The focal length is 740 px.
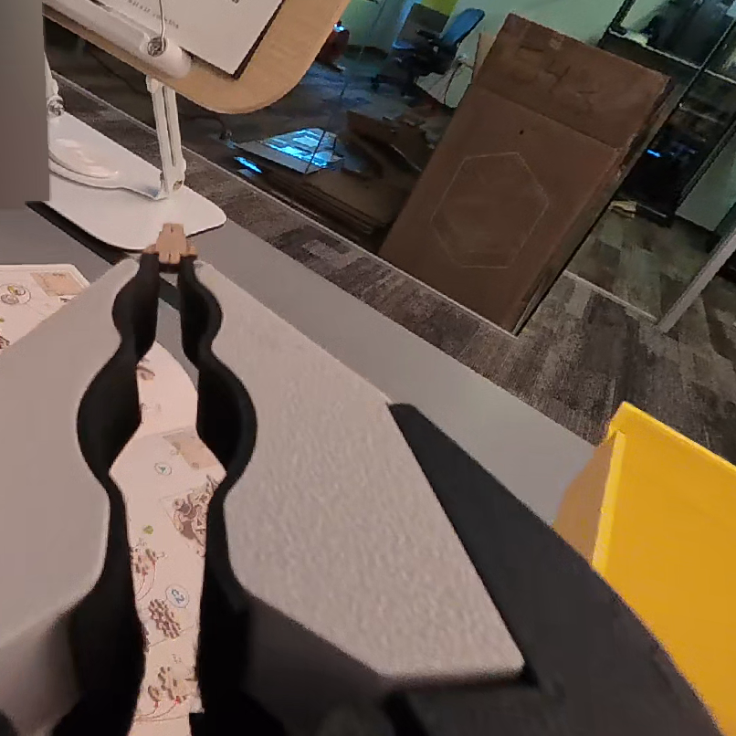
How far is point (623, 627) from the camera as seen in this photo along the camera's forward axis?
78 mm

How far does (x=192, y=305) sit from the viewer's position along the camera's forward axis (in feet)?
0.387

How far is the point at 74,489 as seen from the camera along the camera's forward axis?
78mm

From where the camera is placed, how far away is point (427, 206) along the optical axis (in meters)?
2.855

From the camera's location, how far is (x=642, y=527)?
1.266 ft

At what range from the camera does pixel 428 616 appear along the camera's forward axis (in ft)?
0.243

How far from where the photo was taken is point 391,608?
2.91 inches

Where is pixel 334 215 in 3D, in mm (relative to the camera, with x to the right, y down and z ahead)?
(-173, -643, 3066)

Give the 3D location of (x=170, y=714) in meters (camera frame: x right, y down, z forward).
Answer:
(-0.068, 0.115, 0.243)

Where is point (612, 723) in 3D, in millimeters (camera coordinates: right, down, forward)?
(18, 29, 69)

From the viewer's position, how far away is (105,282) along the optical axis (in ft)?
0.374

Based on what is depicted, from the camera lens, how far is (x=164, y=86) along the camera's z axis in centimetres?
42.7
